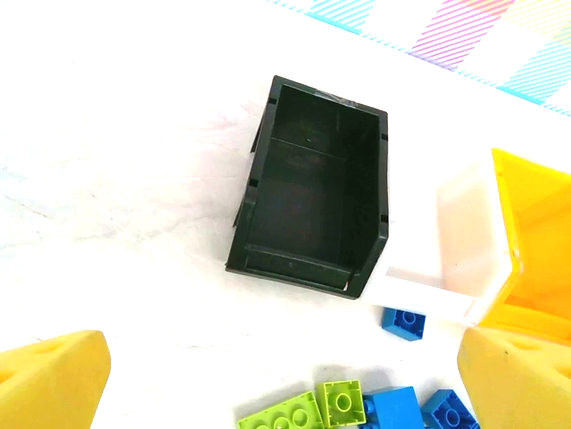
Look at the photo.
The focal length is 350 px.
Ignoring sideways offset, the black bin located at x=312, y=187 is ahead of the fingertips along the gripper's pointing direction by 29 cm.
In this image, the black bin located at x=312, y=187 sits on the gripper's right.
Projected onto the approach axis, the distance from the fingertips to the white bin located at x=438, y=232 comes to 28 cm.
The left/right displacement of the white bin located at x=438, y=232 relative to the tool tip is 18 cm right.
